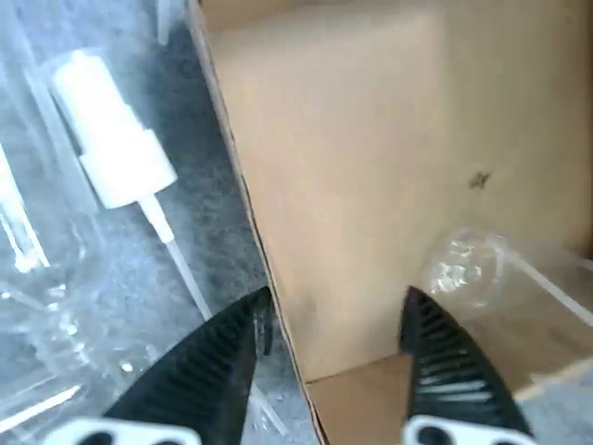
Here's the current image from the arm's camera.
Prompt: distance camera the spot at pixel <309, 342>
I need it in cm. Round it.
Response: 17

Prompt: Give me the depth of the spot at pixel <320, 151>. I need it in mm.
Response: 150

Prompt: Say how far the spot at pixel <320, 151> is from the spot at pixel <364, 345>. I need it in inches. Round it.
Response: 3

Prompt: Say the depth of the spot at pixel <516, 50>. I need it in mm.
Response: 162

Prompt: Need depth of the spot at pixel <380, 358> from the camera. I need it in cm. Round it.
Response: 18

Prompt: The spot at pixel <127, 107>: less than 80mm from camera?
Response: No

